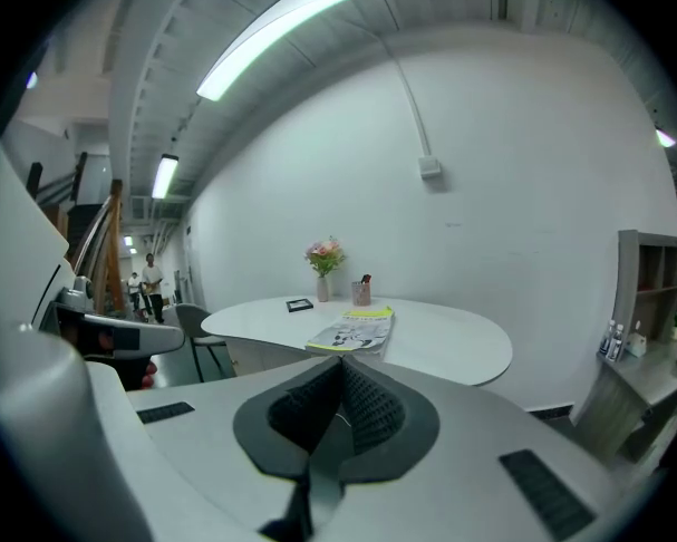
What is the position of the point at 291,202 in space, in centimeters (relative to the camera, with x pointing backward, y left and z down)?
(-110.1, 32.3, -47.3)

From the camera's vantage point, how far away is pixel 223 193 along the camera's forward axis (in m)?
1.650

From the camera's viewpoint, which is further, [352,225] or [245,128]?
[245,128]

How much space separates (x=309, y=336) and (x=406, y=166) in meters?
0.861

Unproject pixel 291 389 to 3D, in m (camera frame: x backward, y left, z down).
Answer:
(-0.065, 0.021, 0.053)

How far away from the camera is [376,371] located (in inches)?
3.24

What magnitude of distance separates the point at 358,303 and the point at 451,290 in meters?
0.427

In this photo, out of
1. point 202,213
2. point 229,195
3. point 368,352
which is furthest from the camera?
point 202,213

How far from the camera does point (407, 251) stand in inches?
30.13

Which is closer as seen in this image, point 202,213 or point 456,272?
point 456,272

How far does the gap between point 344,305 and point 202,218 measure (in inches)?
102.00

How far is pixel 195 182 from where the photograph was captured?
7.580 ft

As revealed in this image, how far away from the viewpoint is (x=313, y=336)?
48.9cm

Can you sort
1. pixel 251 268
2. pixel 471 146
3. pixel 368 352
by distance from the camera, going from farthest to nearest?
pixel 251 268 > pixel 471 146 > pixel 368 352

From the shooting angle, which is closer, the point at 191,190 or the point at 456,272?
the point at 456,272

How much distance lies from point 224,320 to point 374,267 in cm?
76.6

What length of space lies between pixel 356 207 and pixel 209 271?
2.209m

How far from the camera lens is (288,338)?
485 mm

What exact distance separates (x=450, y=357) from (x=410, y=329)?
6.28 inches

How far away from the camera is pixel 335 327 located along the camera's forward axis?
1.632 ft

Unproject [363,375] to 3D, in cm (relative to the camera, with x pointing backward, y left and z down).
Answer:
(-8.1, -1.3, 5.5)

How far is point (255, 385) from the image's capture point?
0.065m

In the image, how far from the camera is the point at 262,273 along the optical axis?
52.14 inches
